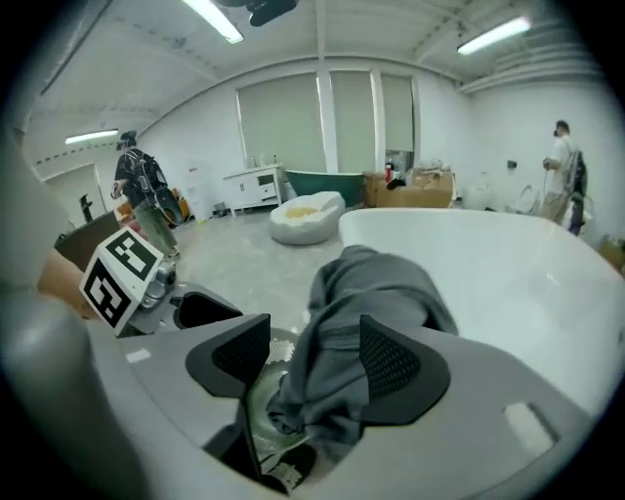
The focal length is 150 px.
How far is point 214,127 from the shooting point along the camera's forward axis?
82.15 inches

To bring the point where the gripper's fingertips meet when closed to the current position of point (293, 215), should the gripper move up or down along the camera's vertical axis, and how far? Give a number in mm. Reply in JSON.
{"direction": "up", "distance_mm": 363}

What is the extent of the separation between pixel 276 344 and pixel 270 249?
1038 millimetres

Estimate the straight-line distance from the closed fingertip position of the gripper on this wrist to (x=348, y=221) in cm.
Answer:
27.9

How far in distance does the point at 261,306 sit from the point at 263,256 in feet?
1.83

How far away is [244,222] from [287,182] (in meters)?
1.16

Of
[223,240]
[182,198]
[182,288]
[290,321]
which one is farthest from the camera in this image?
[182,198]

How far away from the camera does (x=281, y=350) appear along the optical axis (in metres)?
0.40

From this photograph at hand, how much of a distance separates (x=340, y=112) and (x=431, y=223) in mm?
2804

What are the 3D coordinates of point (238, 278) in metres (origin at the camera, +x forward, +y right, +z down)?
(1.041, -0.562, 0.261)

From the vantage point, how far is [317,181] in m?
2.03

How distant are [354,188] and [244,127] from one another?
235.5 cm

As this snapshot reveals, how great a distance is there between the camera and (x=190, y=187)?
92.02 inches

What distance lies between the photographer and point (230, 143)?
2271mm

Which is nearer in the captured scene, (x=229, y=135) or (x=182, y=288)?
(x=182, y=288)

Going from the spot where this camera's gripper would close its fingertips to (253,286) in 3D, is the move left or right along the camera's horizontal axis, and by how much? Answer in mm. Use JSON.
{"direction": "left", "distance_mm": 401}

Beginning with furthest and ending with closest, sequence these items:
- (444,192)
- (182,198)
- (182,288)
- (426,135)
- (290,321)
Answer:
1. (182,198)
2. (426,135)
3. (444,192)
4. (290,321)
5. (182,288)

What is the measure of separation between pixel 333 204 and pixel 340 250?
56.1cm

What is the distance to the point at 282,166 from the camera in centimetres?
249.2

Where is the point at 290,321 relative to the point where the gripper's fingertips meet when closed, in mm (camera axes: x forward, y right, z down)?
(604, -108, 348)

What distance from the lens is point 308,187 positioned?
211.0 cm

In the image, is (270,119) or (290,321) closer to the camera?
(290,321)

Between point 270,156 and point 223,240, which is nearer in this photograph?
point 223,240

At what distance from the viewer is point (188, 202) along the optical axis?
8.094ft

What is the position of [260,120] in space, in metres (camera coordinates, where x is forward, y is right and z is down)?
(2.158, -0.962, -2.276)

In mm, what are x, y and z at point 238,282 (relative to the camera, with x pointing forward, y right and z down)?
(1002, -543, 281)

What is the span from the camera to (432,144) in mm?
1993
